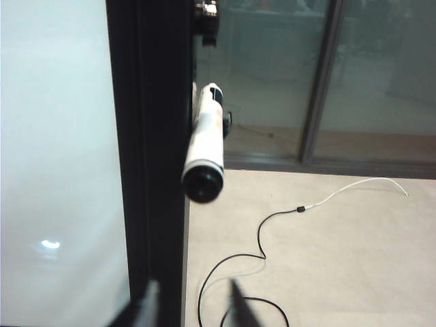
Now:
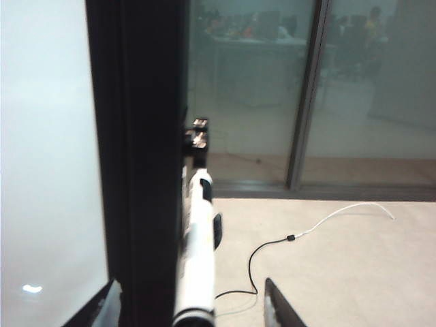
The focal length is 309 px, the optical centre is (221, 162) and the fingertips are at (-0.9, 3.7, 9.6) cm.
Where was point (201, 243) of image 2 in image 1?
[211, 125]
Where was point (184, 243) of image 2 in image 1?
[195, 126]
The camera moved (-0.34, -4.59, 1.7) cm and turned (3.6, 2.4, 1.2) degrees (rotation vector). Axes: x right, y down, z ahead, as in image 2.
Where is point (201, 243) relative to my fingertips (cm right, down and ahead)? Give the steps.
Same point in image 1: (211, 125)
Lens distortion: small
Without the rotation = (211, 125) rotated by (-3.6, -2.4, -1.2) degrees = (198, 145)
Shift in y = 145 - 243 = -98 px
Pixels from centre = 145 - 162 = -17 px
Depth = (focal length * move down - pixels from centre * move ahead) / shift = (309 * (-4.59) - (-17) * 1.7) / (-98) = (-1418.31 - (-28.9)) / (-98) = -1389.41 / (-98) = 14.2 cm
Right of the camera = (x - centre x) * depth / focal length = (201 - 221) * 14.2 / 309 = -0.9 cm
Down from the camera = (y - centre y) * depth / focal length = (243 - 162) * 14.2 / 309 = 3.7 cm
From the fingertips = (right, down, depth) - fingertips = (-0.9, 3.7, 14.2) - (-0.9, 3.7, 9.6) = (0.0, 0.0, 4.6) cm
Is that point where the fingertips would close? no
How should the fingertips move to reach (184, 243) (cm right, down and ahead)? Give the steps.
Same point in image 1: (195, 126)
Lens distortion: small
Without the rotation = (195, 126) rotated by (-3.6, -2.4, -1.2) degrees = (182, 146)
Shift in y = 146 - 243 = -97 px
Pixels from centre = 146 - 162 = -16 px
Depth = (focal length * move down - pixels from centre * move ahead) / shift = (309 * (-4.59) - (-16) * 1.7) / (-97) = (-1418.31 - (-27.2)) / (-97) = -1391.11 / (-97) = 14.3 cm
Right of the camera = (x - centre x) * depth / focal length = (184 - 221) * 14.3 / 309 = -1.7 cm
Down from the camera = (y - centre y) * depth / focal length = (243 - 162) * 14.3 / 309 = 3.7 cm
From the fingertips = (right, down, depth) - fingertips = (-1.7, 3.7, 14.3) - (-0.9, 3.7, 9.6) = (-0.8, 0.0, 4.7) cm
Is that point where the fingertips would close? no
